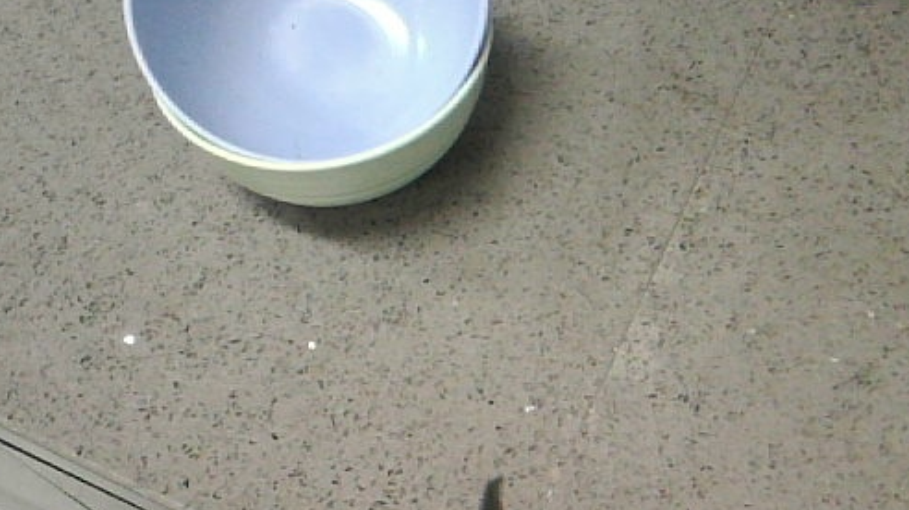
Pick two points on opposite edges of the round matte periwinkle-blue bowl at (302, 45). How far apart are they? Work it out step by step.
Actual span: about 12.6 cm
Opposite edges: (133, 48), (481, 48)
Span in the image = 481 - 133 = 348 px
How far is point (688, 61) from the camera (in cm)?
40.3
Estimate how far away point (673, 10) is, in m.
0.419
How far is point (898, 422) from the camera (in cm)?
31.9
